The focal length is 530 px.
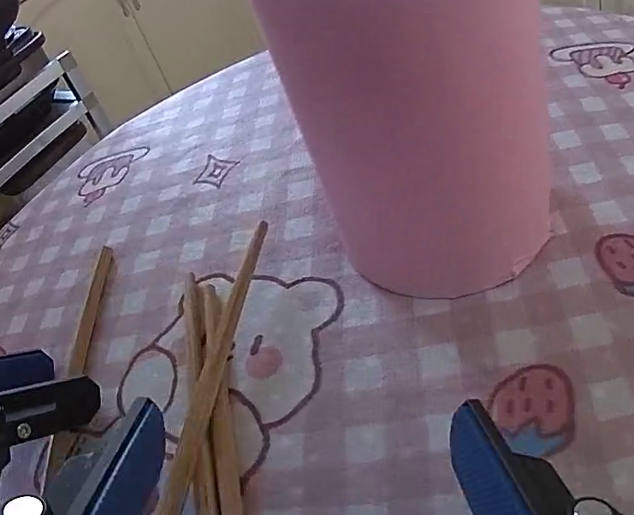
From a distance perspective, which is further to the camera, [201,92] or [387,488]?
[201,92]

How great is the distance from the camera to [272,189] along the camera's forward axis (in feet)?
0.78

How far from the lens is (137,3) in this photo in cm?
147.0

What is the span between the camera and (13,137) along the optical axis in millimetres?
781

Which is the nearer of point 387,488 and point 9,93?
point 387,488

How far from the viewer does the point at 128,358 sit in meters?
0.19

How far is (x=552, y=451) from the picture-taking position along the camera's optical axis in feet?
0.40

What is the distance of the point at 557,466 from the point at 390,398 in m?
0.05

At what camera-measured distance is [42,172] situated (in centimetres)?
82.9

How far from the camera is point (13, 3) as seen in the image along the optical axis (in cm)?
68.2

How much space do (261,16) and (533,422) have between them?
12.8cm

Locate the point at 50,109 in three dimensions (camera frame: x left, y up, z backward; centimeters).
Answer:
(47.2, 26.8, -83.2)

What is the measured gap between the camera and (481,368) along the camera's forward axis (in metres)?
0.15

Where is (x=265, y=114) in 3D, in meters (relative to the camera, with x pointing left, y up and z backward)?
(0.029, 0.081, -0.292)

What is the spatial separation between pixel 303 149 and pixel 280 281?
3.36 inches

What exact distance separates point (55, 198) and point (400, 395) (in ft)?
0.85

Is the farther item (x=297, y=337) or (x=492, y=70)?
(x=297, y=337)

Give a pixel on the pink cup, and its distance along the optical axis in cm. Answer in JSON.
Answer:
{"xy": [406, 102], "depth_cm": 12.1}
